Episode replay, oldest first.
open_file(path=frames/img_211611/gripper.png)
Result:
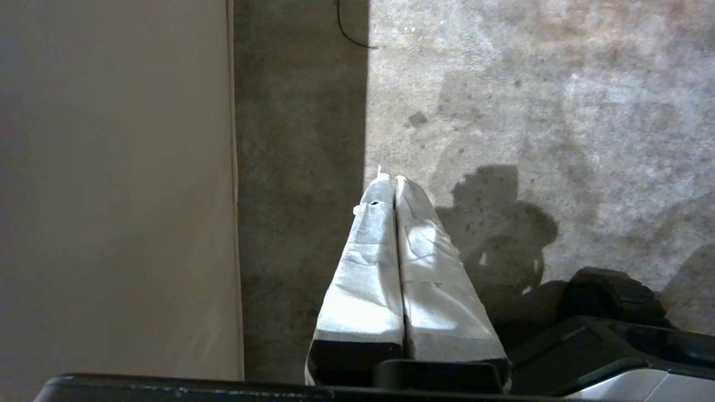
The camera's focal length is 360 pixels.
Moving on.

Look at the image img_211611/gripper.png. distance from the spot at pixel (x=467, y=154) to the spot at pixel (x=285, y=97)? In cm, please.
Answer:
26.2 cm
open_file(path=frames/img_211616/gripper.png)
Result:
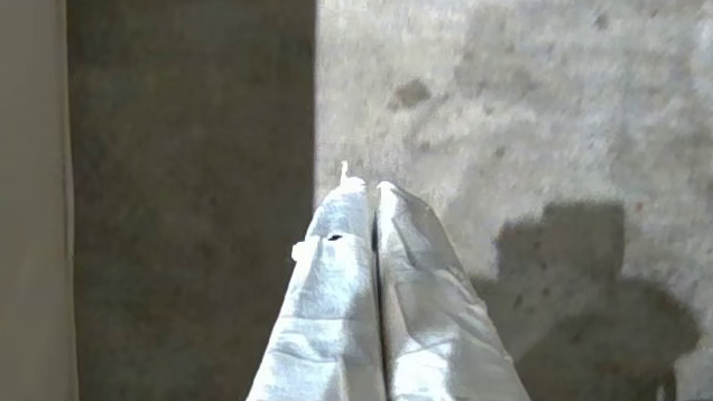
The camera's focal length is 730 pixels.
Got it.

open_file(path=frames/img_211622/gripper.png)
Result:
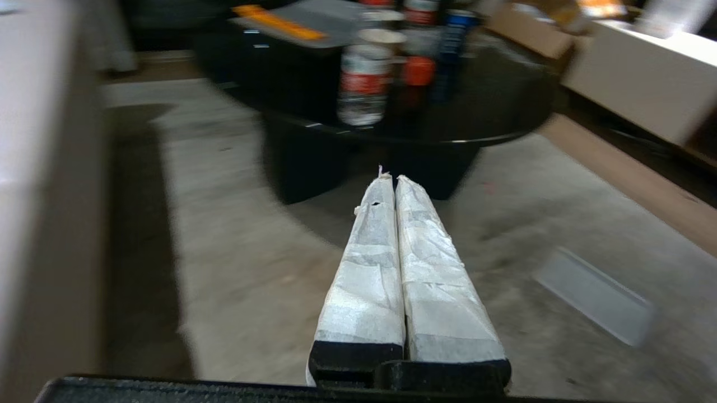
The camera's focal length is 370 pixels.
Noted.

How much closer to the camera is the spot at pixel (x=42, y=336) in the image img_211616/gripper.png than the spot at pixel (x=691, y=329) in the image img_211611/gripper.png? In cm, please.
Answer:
22.5 cm
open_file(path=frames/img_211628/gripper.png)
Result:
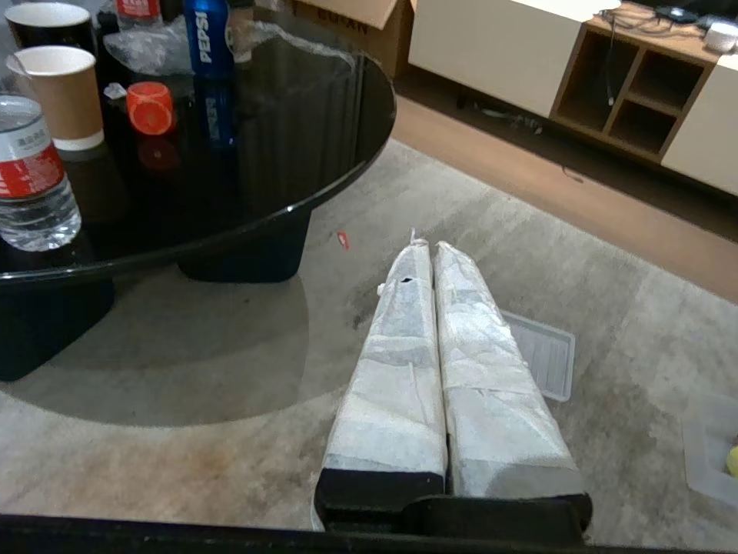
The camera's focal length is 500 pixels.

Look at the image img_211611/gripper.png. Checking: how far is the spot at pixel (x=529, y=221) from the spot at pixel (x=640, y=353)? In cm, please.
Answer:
23.9 cm
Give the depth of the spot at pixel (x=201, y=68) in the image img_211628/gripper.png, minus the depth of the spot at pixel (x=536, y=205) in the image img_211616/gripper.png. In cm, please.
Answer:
22.8 cm
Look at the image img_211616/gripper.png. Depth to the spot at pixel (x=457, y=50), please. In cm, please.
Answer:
52.5 cm
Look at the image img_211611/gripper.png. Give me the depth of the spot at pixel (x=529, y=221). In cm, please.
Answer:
51.7 cm
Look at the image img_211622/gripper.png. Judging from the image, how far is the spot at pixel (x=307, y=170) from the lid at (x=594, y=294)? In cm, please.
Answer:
86.1 cm
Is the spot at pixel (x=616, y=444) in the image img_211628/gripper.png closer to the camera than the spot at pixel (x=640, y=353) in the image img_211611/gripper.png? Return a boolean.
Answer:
false
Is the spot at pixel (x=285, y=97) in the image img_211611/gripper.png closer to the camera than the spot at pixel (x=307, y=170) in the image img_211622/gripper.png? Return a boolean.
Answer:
true
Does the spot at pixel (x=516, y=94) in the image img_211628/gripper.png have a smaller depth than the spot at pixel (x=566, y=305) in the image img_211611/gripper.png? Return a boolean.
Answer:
false
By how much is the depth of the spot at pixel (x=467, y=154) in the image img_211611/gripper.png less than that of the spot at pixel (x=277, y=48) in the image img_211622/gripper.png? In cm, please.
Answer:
37.7 cm
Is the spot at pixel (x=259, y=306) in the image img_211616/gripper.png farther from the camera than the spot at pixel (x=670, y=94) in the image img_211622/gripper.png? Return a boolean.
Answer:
false
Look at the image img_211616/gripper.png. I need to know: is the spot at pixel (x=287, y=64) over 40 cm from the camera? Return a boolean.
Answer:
true
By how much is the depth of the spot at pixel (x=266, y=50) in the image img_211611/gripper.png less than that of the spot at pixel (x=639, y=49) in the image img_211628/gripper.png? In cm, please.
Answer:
90.2 cm
